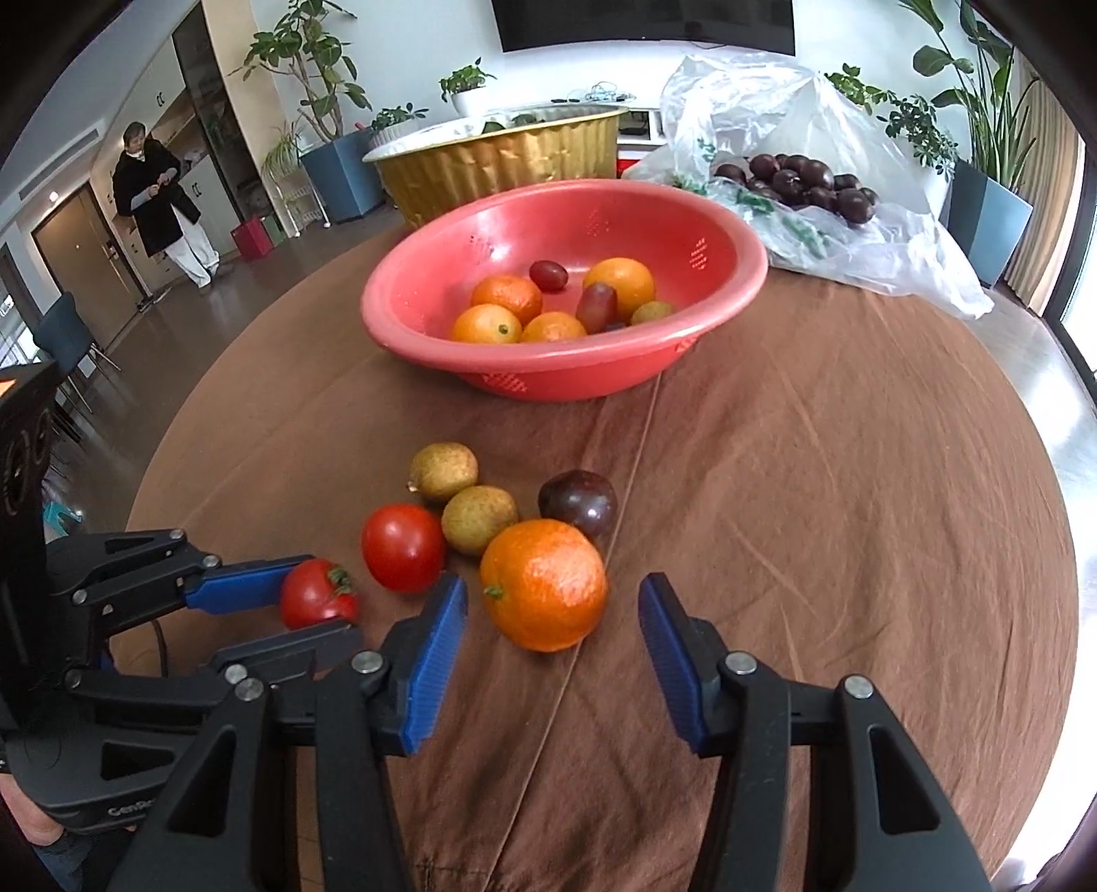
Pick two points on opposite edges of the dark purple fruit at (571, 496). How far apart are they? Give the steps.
Physical size ≈ 2.6 cm
Edges: (544, 484), (615, 517)
Size in pixels = √((615 - 544)² + (517 - 484)²) = 78 px
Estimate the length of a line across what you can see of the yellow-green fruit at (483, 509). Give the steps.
Physical size ≈ 2.7 cm
Edges: (448, 542), (505, 490)
Size in pixels = √((505 - 448)² + (542 - 490)²) = 77 px
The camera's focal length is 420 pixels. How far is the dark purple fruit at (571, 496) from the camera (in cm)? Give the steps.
Depth = focal length × physical size / size in pixels = 420 × 2.6 / 78 = 14.0 cm
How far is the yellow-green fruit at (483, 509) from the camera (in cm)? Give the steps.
Depth = focal length × physical size / size in pixels = 420 × 2.7 / 77 = 14.7 cm
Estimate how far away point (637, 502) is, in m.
0.158
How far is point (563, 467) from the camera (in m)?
0.172
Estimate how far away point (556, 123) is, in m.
0.212
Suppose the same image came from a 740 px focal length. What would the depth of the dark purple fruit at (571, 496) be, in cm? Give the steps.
Depth = focal length × physical size / size in pixels = 740 × 2.6 / 78 = 24.7 cm
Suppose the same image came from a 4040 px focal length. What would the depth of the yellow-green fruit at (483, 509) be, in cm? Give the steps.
Depth = focal length × physical size / size in pixels = 4040 × 2.7 / 77 = 141.7 cm
